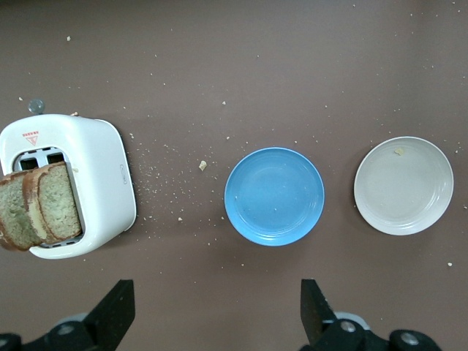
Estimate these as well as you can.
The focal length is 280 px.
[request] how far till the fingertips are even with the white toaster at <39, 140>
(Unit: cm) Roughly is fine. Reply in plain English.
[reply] Along the tool axis, the white toaster at <39, 140> sits beyond the tool tip by 26 centimeters.
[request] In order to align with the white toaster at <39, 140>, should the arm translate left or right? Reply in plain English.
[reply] Relative to the end effector, the white toaster at <39, 140> falls on the left.
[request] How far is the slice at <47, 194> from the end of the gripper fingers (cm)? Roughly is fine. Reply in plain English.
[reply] Right now, the slice at <47, 194> is 32 centimeters from the gripper tips.
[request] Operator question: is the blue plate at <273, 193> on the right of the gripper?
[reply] yes
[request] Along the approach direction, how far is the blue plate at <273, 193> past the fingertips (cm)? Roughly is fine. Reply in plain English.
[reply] The approach-axis offset between the TCP and the blue plate at <273, 193> is 41 centimeters.
